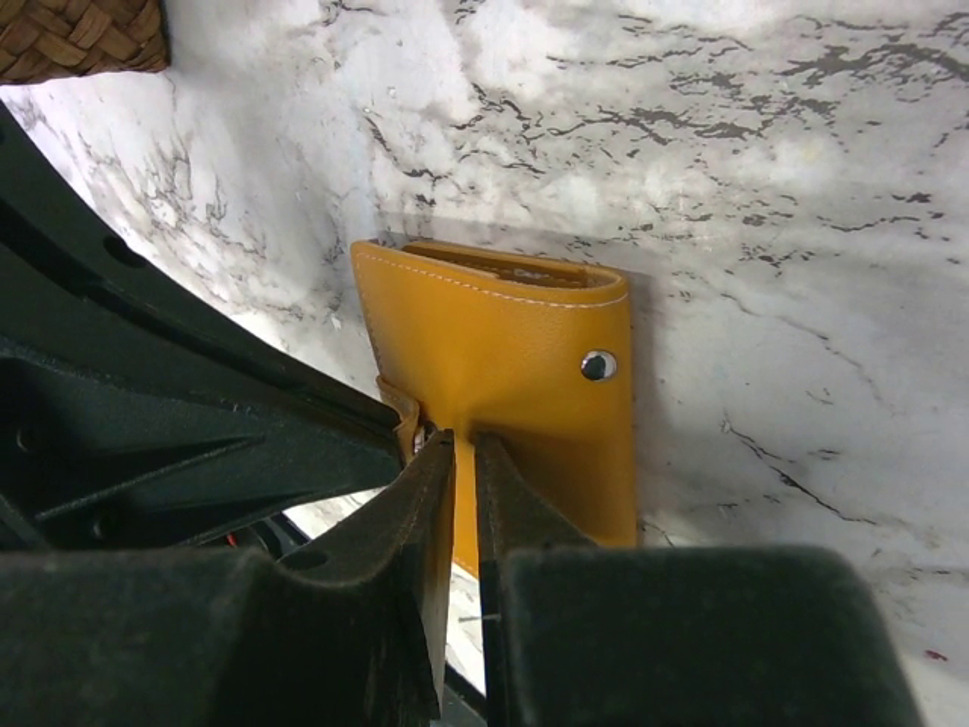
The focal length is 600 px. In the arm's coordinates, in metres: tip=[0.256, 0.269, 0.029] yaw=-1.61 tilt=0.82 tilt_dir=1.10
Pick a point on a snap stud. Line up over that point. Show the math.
Snap stud: at (600, 365)
Where the gripper would land: (469, 443)
Gap right in the picture ≈ 0.034 m
Gap up in the picture ≈ 0.034 m
Picture right, in the arm's axes = (cos(yaw), sin(yaw)) = (cos(-1.61), sin(-1.61)) = (-0.039, -0.999)
Picture up, in the arm's axes = (-sin(yaw), cos(yaw)) = (0.999, -0.039)
Move = gap right * picture right + gap up * picture up = 0.034 * (-0.039, -0.999) + 0.034 * (0.999, -0.039) = (0.033, -0.035) m
New position = tip + move = (0.256, 0.269) + (0.033, -0.035) = (0.289, 0.234) m
Length of the move = sqrt(0.033^2 + (-0.035)^2) = 0.048 m
Lined up to begin with (within 0.02 m)? 0.048 >= 0.02, so no
